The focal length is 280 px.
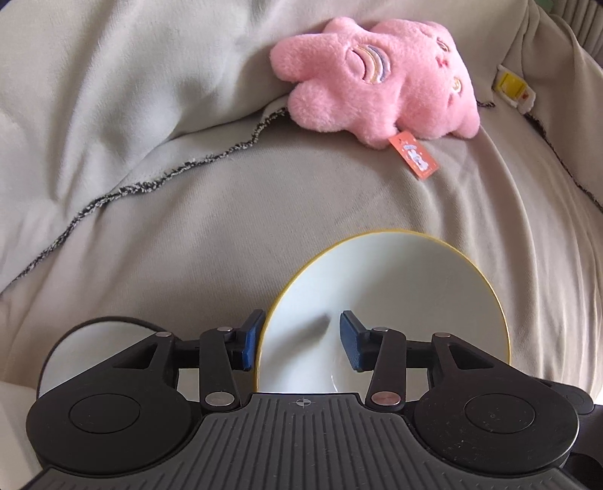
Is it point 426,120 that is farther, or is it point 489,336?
point 426,120

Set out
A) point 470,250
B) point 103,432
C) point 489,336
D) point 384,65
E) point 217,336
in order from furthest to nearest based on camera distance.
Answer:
point 470,250 → point 384,65 → point 489,336 → point 217,336 → point 103,432

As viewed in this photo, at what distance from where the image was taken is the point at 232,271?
204mm

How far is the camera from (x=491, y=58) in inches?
13.42

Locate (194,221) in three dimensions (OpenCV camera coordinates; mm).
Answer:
(-87, -23, 215)

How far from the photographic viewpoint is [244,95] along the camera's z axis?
0.777ft

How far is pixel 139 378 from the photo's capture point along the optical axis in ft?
0.21

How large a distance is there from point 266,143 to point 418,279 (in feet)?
0.60

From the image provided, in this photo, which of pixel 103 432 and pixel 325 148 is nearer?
pixel 103 432

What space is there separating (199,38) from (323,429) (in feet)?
0.82

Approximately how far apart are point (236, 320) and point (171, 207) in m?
0.11

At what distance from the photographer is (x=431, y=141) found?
27.9cm

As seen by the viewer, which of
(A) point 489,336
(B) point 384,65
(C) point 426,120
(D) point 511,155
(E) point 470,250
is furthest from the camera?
(D) point 511,155

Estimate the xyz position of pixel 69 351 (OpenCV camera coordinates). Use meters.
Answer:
(-0.130, 0.057, 0.110)

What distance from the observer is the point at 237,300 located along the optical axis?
0.20 metres

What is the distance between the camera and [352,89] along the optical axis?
212 millimetres

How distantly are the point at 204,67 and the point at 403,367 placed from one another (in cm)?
24.6

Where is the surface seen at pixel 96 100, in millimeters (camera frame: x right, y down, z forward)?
(-163, -118, 154)

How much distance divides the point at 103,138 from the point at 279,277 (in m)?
0.20

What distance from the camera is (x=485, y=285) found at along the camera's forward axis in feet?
0.46

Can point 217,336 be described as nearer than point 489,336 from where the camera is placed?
Yes

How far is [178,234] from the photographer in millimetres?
210

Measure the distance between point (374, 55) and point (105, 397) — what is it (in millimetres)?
283
